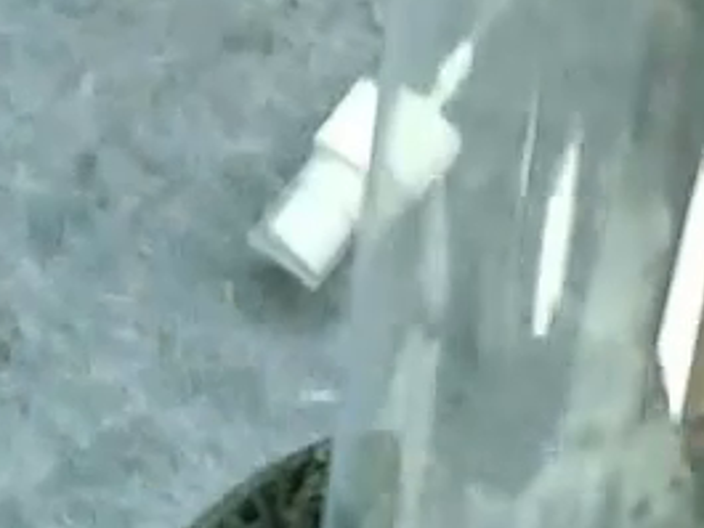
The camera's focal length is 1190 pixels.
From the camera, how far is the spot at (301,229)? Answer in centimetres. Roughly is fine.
24
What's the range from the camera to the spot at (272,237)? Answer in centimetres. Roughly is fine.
24
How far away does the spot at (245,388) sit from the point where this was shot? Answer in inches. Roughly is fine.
10
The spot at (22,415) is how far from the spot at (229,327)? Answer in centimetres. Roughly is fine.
4
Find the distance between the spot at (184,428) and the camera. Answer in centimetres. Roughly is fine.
24
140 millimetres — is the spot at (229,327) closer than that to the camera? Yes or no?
No
